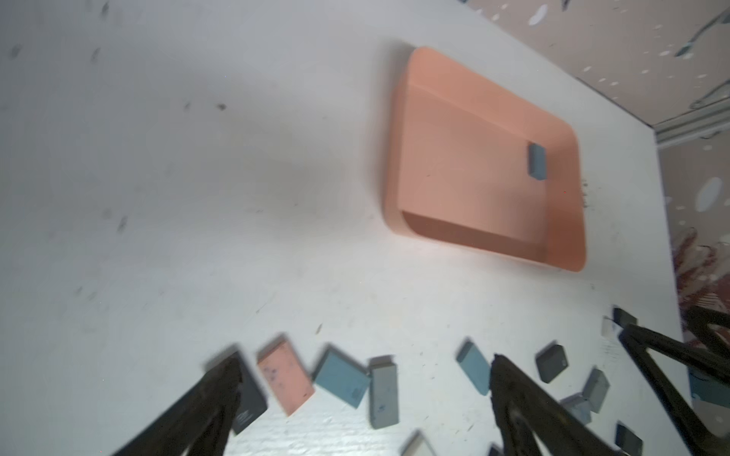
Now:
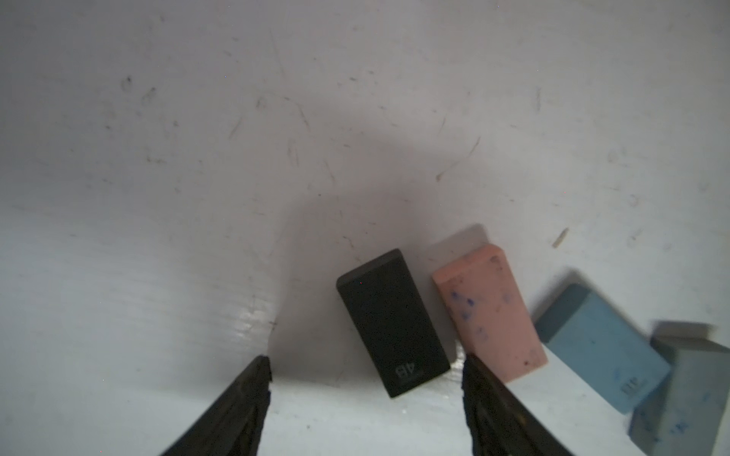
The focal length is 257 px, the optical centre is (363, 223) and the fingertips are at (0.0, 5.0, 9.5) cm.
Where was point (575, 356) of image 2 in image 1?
[328, 384]
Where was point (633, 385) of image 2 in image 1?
[356, 392]
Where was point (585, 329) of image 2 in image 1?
[330, 369]
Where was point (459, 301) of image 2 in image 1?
[268, 372]
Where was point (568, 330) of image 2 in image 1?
[323, 372]
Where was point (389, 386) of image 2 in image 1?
[235, 428]
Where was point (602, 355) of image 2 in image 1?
[340, 381]
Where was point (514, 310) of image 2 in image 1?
[295, 369]
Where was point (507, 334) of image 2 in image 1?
[293, 382]
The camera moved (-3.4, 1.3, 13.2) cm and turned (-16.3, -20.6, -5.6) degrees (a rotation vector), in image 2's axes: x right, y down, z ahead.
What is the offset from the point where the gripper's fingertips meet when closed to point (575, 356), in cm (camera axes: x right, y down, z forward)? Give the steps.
Same point in image 1: (328, 384)
Lens distortion: small
With the camera's turn undone = (328, 384) rotated by (16.3, 20.6, 5.6) degrees = (410, 297)
Disparity in x = 410 - 575 = -165 px
Pixels from centre = 410 - 363 = 47 px
Depth = (focal length * move right - pixels from centre * move ahead) / disparity = (257 * (-3.4) - 47 * 13.2) / (-165) = (-873.8 - 620.4) / (-165) = -1494.2 / (-165) = 9.1 cm
Right of the camera: about 7.6 cm
Down from the camera: about 4.4 cm
Offset = (right, down, depth) - fingertips = (7.6, 4.4, 9.1) - (0.0, 5.0, 9.5) = (7.6, -0.6, -0.4) cm
If I closed now, would that point be between the fingertips? no
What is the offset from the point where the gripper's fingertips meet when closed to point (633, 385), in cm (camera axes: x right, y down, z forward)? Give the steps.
Same point in image 1: (356, 392)
Lens distortion: small
With the camera's turn undone = (356, 392) rotated by (16.3, 20.6, 5.6) degrees = (435, 309)
Disparity in x = 435 - 633 = -198 px
Pixels from centre = 435 - 363 = 72 px
Depth = (focal length * move right - pixels from centre * move ahead) / disparity = (257 * (-3.4) - 72 * 13.2) / (-198) = (-873.8 - 950.4) / (-198) = -1824.2 / (-198) = 9.2 cm
Right of the camera: about 9.7 cm
Down from the camera: about 5.5 cm
Offset = (right, down, depth) - fingertips = (9.7, 5.5, 9.2) - (0.0, 5.0, 9.5) = (9.7, 0.5, -0.3) cm
If I closed now, would that point be between the fingertips? no
